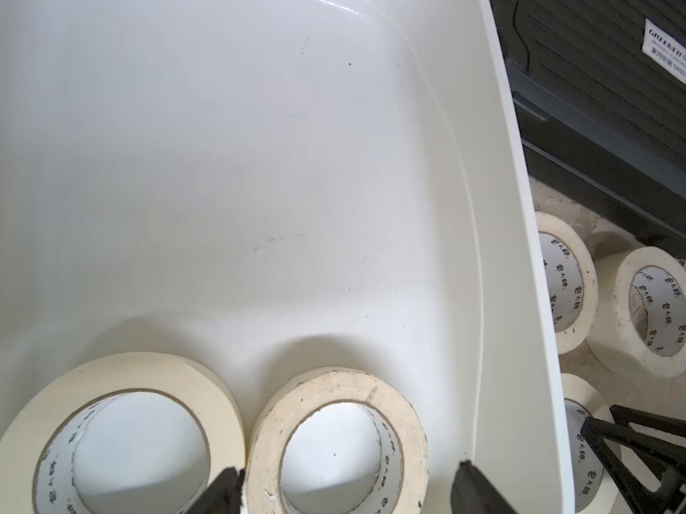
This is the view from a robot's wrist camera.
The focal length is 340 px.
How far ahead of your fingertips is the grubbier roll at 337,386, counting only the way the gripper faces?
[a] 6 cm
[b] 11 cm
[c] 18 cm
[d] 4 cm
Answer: b
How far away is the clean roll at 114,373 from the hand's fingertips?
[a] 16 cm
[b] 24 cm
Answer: a
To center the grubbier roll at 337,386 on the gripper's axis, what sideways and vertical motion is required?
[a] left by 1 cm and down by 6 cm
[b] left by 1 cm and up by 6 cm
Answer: a
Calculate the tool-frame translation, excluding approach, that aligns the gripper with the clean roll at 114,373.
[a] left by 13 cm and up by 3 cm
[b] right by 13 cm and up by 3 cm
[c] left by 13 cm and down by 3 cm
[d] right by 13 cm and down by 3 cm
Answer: c
